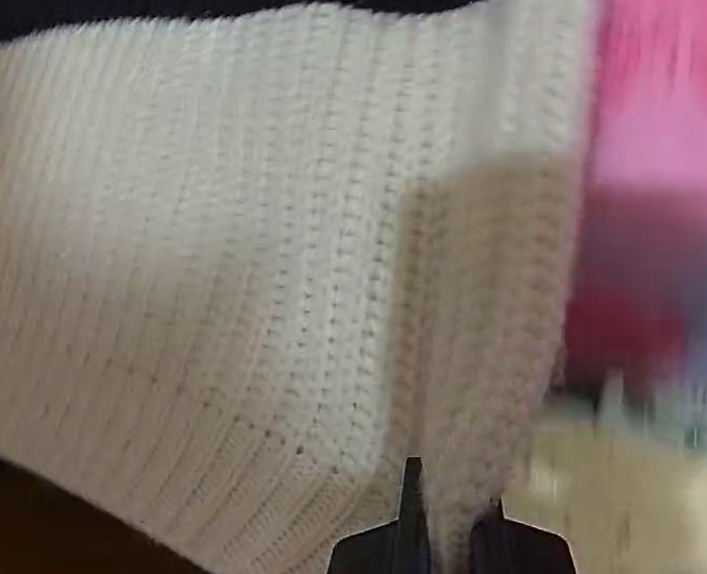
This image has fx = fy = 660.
**Question:** Point (207, 479) — depth?
1. 271 millimeters
2. 139 millimeters
3. 71 millimeters
**Answer:** 2

**Question:** Need to know the nearer one: point (14, 257) or point (239, 345).
1. point (239, 345)
2. point (14, 257)
**Answer:** 1

**Question:** What distance is point (165, 328) from the camera at?
1. 148 millimeters
2. 102 millimeters
3. 214 millimeters
**Answer:** 1

**Question:** Report the point-to-point distance between point (207, 479) and point (114, 215).
1. 224 millimeters
2. 69 millimeters
3. 124 millimeters
4. 405 millimeters
**Answer:** 2

**Question:** Estimate the distance from the camera to point (640, 67).
1. 234 millimeters
2. 127 millimeters
**Answer:** 2

**Question:** In this image, is point (240, 412) over 320 millimeters away from the camera?
1. Yes
2. No
**Answer:** 2

**Question:** Depth reading at point (114, 215)?
1. 78 millimeters
2. 55 millimeters
3. 157 millimeters
4. 111 millimeters
**Answer:** 3

